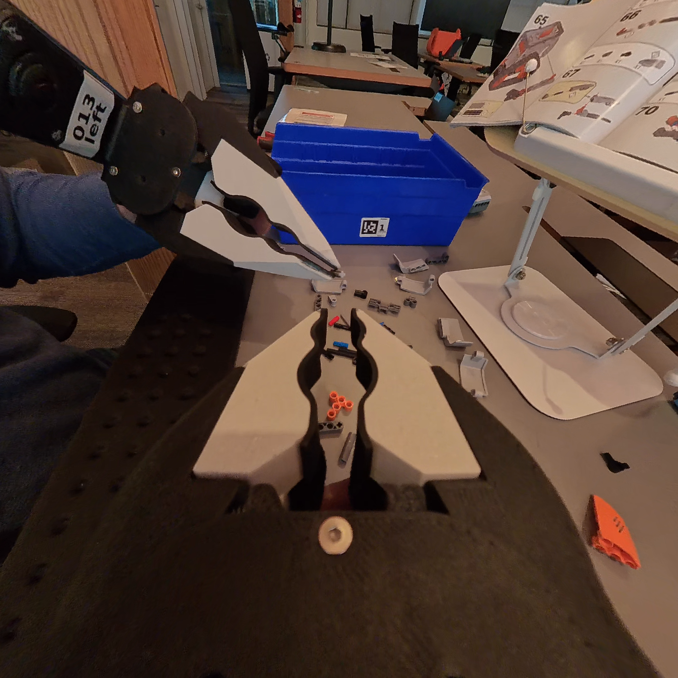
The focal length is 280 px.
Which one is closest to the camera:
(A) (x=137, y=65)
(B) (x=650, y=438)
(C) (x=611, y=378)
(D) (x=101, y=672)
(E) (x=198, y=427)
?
(D) (x=101, y=672)

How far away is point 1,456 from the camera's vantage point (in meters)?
0.190

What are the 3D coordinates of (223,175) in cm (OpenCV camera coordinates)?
(-7.2, -10.1, 17.6)

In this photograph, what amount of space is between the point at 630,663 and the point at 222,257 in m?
0.210

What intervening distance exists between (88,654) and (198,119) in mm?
227

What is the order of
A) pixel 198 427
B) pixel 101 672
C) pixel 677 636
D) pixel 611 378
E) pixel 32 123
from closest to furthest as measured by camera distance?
pixel 101 672
pixel 198 427
pixel 32 123
pixel 677 636
pixel 611 378

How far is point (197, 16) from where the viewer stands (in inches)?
155.61

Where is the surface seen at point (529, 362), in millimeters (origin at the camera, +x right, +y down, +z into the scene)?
(203, 25, 304)

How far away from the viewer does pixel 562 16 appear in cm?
28.2

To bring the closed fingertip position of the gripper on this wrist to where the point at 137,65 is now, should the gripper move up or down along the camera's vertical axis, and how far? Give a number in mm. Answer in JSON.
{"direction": "up", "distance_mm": 430}

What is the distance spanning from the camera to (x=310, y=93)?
4.389ft

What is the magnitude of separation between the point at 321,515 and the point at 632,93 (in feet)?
1.134

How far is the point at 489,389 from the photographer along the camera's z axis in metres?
0.282

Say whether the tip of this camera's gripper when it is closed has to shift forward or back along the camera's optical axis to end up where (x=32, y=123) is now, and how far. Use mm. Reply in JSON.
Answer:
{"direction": "back", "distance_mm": 25}

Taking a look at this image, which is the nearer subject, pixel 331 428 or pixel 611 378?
pixel 331 428

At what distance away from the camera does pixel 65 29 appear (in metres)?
0.408

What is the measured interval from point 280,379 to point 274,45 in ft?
19.671

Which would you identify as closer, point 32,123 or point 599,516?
point 32,123

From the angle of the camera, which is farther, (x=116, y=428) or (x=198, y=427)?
(x=116, y=428)

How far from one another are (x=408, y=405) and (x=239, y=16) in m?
2.304

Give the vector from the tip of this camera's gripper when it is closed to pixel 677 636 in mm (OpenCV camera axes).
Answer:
(205, 196, 20)

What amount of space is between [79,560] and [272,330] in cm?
21.3

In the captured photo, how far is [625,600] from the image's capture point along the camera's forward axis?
18.3cm

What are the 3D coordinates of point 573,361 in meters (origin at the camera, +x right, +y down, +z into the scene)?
(0.255, 0.024, 0.309)

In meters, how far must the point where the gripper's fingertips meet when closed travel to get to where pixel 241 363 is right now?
0.162

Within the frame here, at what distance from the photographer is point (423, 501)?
0.058 m

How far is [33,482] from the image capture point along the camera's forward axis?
19.7 cm
